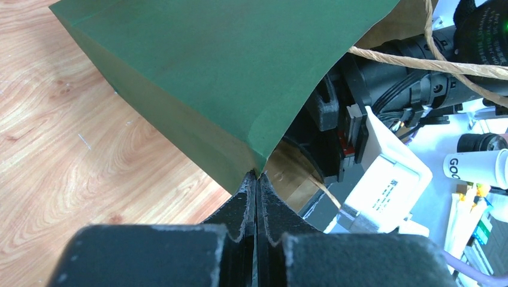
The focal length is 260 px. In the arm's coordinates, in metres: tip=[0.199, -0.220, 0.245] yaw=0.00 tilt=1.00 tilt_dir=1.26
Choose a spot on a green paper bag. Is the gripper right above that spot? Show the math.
Green paper bag: at (215, 65)
Where the gripper would land: (183, 164)
Gap right in the image ≈ -0.023 m (measured parallel to the ground, though from here the point appears right of the landing spot)
Gap up in the image ≈ 0.064 m
Image right, in the arm's axes = (cos(yaw), sin(yaw)) = (cos(0.00), sin(0.00)) = (1.000, 0.000)
Image up, in the arm's axes = (-sin(yaw), cos(yaw)) = (0.000, 1.000)
Move = gap right × image right + gap up × image up = -0.023 × (1.000, 0.000) + 0.064 × (0.000, 1.000) = (-0.023, 0.064) m
New position = tip + move = (0.199, -0.220) + (-0.023, 0.064) = (0.176, -0.156) m
Distance to move = √((-0.023)² + 0.064²) = 0.068 m
Lined up (within 0.02 m)? 0.068 ≥ 0.02, so no
